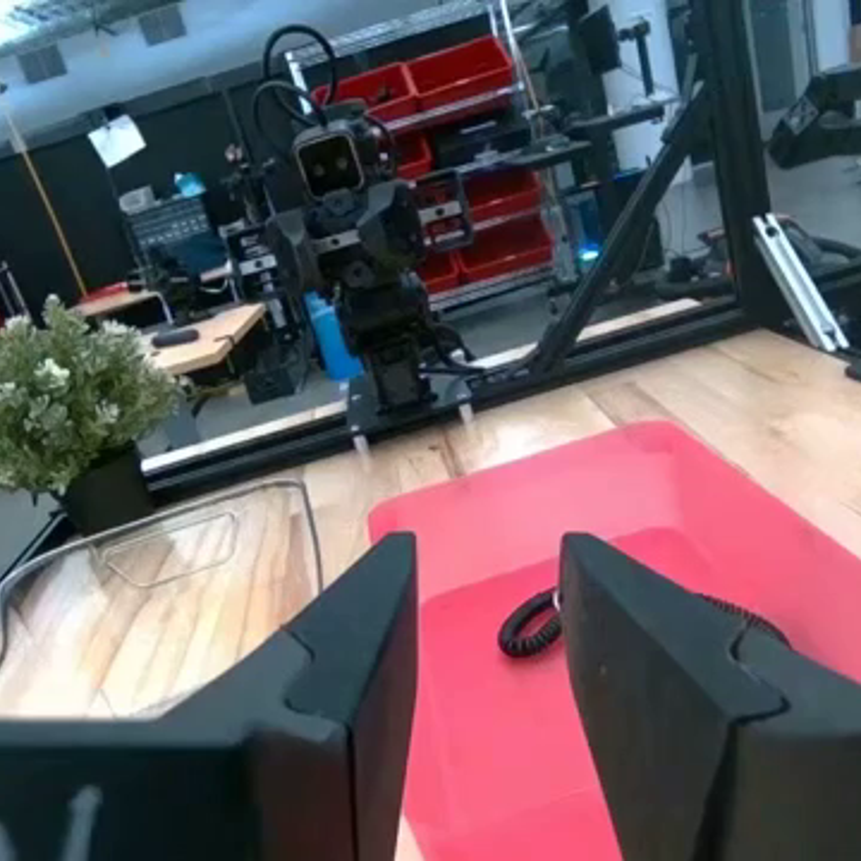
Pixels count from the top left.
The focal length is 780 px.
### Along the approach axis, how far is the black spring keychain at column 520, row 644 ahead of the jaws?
25.0 centimeters

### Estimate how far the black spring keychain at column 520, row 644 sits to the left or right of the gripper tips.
4.0 centimeters to the right

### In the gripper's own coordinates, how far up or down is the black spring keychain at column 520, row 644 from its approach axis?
18.6 centimeters down

